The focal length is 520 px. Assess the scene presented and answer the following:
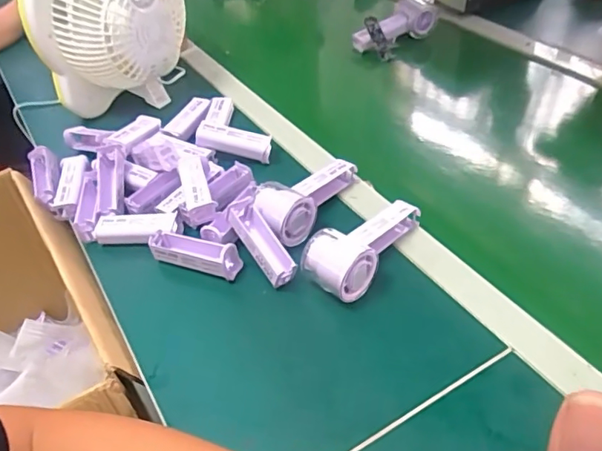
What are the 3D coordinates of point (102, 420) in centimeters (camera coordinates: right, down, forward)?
(-14.7, 14.4, 37.0)

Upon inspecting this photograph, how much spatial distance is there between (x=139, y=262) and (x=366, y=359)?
29.7 cm

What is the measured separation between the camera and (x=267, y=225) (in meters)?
0.578

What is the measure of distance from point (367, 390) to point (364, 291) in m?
0.106

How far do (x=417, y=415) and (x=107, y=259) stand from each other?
408 millimetres

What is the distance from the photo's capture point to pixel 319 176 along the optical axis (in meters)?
0.641

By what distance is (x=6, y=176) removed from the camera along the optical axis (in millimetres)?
736

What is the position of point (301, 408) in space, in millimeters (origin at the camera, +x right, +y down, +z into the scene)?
(0, 166, 462)

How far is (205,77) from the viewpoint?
96.7cm

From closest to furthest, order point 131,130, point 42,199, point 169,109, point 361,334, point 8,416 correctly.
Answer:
point 8,416, point 361,334, point 42,199, point 131,130, point 169,109

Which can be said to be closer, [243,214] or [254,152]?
[243,214]

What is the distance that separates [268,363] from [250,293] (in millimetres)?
83

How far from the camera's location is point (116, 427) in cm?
36.6

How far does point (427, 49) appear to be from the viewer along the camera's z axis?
3.374ft

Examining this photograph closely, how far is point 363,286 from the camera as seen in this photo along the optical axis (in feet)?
1.735

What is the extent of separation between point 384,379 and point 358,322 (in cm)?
6.9

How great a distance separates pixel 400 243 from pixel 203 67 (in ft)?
1.900

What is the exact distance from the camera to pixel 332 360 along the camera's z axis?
1.610 feet

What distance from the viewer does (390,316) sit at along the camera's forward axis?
0.521 meters

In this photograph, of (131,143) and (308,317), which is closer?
(308,317)

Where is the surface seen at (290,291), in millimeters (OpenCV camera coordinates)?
(-12, 72, 555)

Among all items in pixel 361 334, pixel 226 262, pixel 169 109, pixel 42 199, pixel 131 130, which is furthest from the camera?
pixel 169 109
